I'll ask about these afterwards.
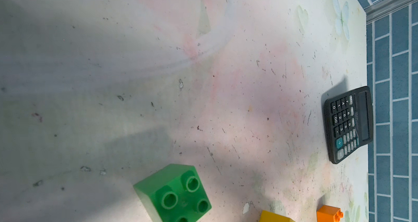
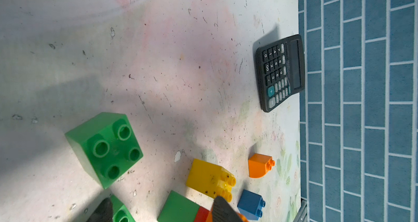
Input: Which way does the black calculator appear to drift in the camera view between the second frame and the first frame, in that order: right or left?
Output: Right
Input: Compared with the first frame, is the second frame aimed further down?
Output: Yes
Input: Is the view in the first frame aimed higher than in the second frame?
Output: Yes
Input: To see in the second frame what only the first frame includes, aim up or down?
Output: Up
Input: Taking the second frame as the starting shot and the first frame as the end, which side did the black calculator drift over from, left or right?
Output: Left
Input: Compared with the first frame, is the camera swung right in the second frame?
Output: Yes
